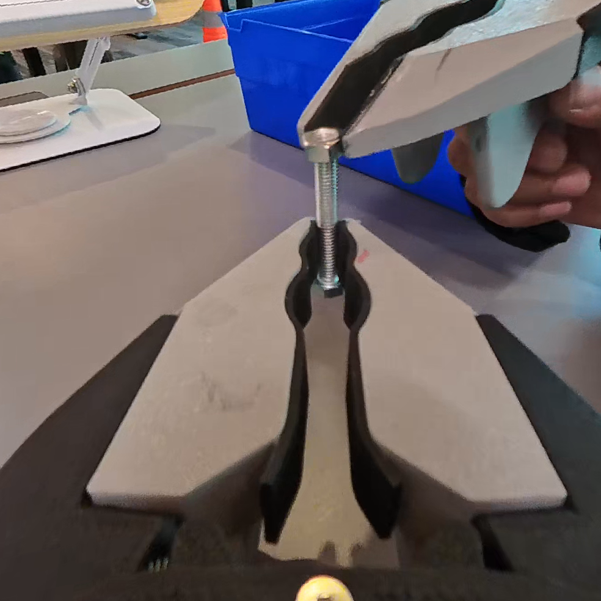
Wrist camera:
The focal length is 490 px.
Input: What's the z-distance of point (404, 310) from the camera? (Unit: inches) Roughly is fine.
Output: 4 in
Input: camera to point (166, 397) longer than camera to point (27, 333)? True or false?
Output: false
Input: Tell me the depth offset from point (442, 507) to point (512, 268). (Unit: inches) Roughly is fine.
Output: 9 in
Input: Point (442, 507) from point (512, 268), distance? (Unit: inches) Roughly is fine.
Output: 10 in
